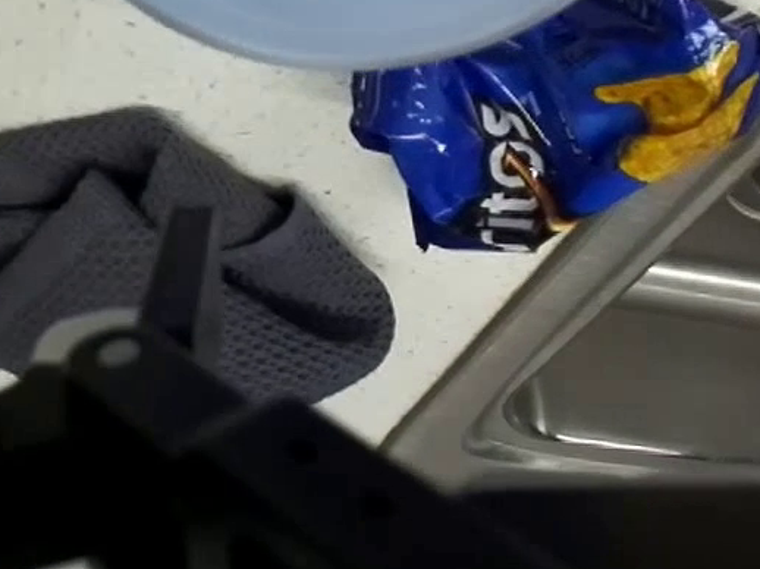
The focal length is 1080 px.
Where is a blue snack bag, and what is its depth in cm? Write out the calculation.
Position in the image: (533, 128)
Edge pixels: (405, 180), (747, 13)
Size in the image = sqrt((747 - 405)^2 + (180 - 13)^2) = 381 px
Real size ≈ 11.2 cm
Distance = focal length * real size / size in the image = 1080 * 11.2 / 381 = 31.7 cm
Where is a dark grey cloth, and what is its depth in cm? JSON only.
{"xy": [5, 241], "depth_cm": 37.7}
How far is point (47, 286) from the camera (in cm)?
37.3
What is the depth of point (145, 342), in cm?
11.8
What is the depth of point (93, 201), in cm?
35.9
